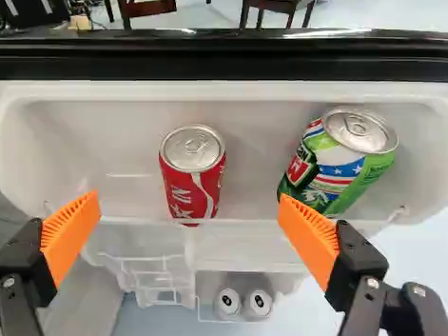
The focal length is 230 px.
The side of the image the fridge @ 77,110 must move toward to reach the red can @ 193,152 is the right.
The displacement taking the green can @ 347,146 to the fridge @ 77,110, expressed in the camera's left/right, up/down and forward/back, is 8.6 inches left, 1.3 inches up and 1.8 inches forward.
